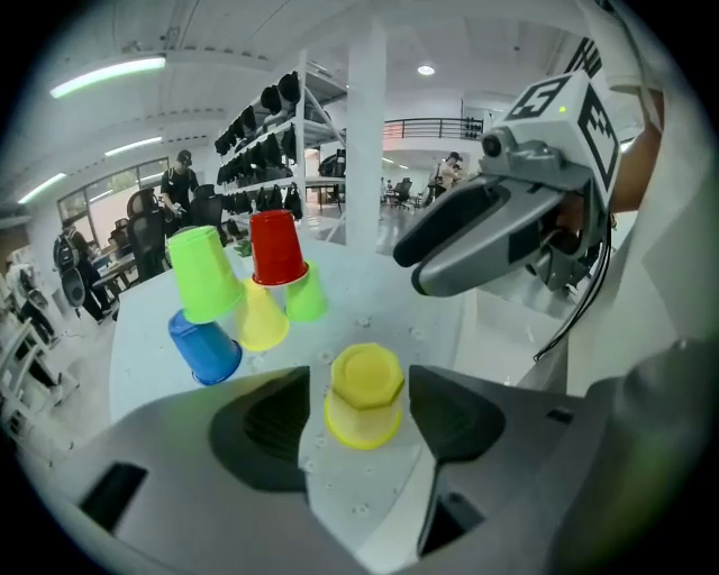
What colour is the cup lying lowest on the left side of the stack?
That cup is blue.

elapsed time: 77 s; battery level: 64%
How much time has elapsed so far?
77 s

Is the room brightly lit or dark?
Brightly lit

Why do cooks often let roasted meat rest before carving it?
Resting helps the meat keep more of its juices when it is cut.

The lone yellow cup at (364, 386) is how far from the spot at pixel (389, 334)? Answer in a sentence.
I'd say 0.150 meters.

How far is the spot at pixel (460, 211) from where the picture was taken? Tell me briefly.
Approximately 0.126 meters.

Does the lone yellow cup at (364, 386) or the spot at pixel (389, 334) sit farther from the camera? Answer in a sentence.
It would be the spot at pixel (389, 334).

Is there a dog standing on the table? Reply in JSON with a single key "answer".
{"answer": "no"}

